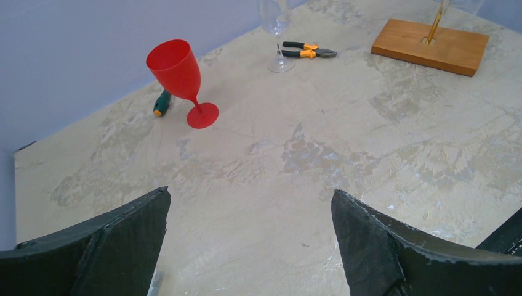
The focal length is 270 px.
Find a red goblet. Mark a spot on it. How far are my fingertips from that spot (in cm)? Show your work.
Where the fingertips would meet: pixel (250, 193), depth ≈ 14.8 cm
Red goblet: pixel (178, 81), depth ≈ 46.5 cm
Ahead = object depth − fingertip depth = 46.5 − 14.8 = 31.7 cm
Right of the fingertips ≈ -14.4 cm
Down from the fingertips ≈ -14.5 cm
Total distance = √(ahead² + right² + down²) = √(31.7² + (-14.4)² + (-14.5)²) = 37.7 cm
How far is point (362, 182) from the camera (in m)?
0.45
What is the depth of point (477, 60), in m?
0.53
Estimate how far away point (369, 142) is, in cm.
48.9
